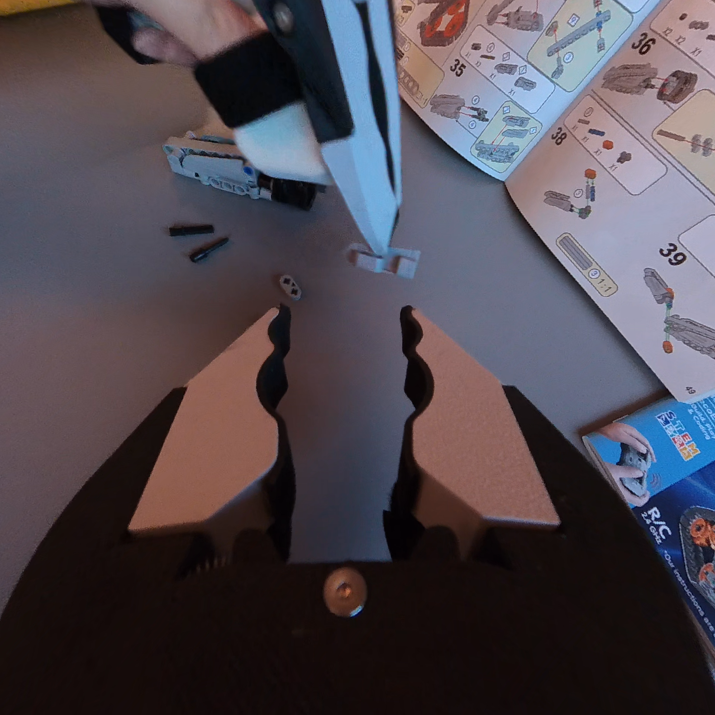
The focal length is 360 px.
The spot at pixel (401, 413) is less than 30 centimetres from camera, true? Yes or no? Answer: yes
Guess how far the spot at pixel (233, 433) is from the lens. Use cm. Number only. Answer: 8.0
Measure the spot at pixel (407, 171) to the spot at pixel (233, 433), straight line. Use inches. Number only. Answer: 9.3
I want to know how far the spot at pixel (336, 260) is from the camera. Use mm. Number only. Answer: 215
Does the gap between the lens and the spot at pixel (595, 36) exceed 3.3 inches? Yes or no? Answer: yes
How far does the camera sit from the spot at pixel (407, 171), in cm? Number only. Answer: 25.3
